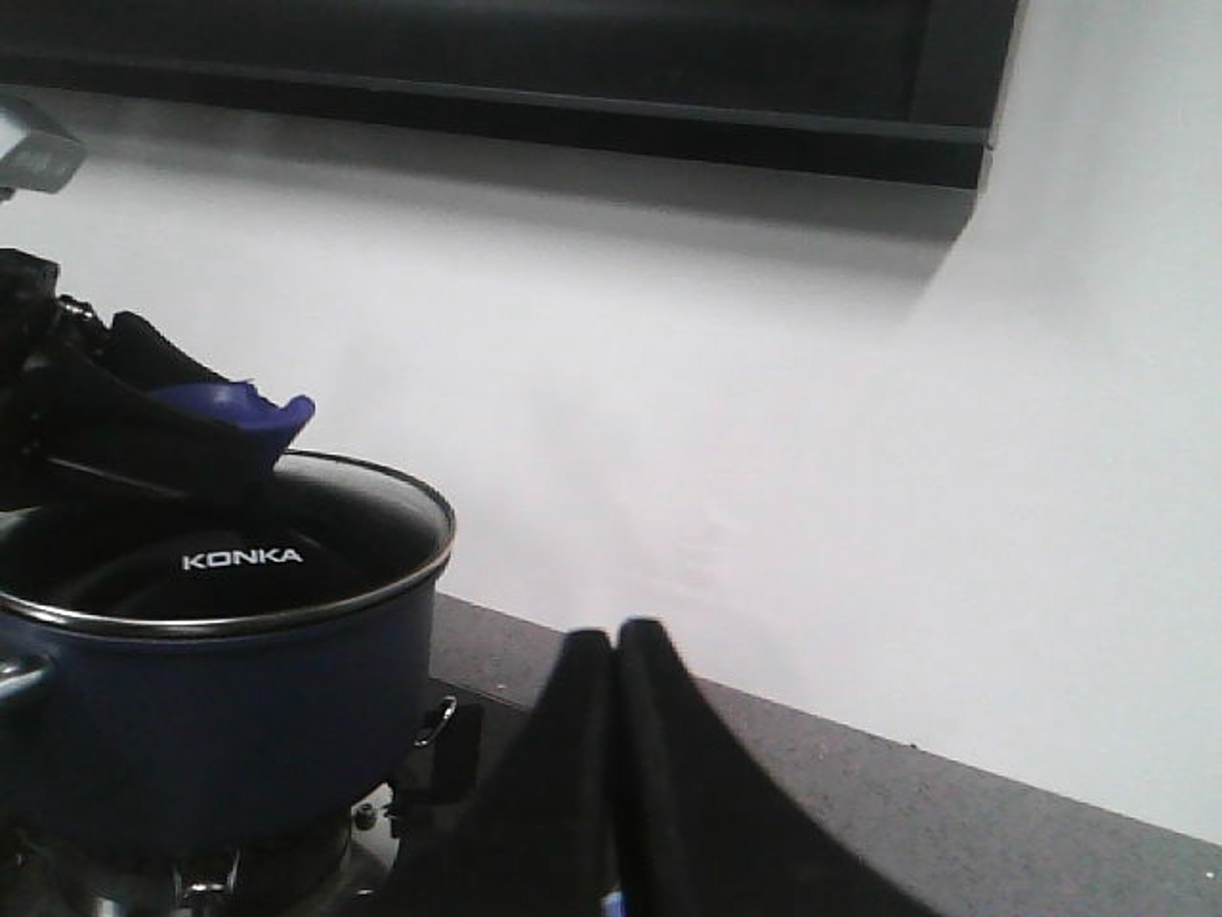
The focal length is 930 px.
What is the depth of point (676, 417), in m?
0.561
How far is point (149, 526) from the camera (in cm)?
33.2
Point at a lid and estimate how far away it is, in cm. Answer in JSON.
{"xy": [340, 533], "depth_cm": 35.8}
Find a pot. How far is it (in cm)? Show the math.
Position in the image: (214, 669)
Endpoints: (227, 511), (227, 847)
Span in the image = 847 - 511 = 336 px
Real span: about 11.2 cm
Distance = focal length * real span / span in the image = 930 * 11.2 / 336 = 31.0 cm
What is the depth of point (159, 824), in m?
0.299
